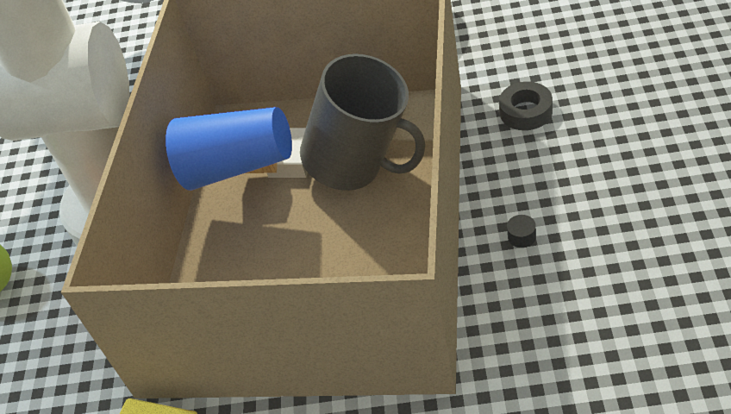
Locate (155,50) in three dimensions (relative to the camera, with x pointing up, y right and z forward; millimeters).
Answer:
(159, -213, 951)

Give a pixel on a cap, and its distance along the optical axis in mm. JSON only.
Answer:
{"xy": [521, 230], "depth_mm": 906}

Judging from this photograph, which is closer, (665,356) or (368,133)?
(665,356)

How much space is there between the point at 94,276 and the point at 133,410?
0.13 metres

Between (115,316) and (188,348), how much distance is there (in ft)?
0.23

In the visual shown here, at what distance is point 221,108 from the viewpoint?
3.680ft

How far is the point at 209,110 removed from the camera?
43.38 inches

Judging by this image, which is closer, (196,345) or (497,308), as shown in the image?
(196,345)

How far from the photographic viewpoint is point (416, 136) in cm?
92.9

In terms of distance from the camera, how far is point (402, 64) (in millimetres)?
1056

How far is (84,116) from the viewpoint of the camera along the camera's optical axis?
0.86 metres

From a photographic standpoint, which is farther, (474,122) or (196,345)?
(474,122)

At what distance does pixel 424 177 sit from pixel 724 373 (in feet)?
1.18

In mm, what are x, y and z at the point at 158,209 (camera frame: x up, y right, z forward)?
(-2, -208, 938)

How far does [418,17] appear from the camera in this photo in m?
1.00

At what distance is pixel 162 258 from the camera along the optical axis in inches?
37.11

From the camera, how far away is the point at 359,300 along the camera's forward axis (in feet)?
2.38

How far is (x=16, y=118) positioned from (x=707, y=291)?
2.132ft
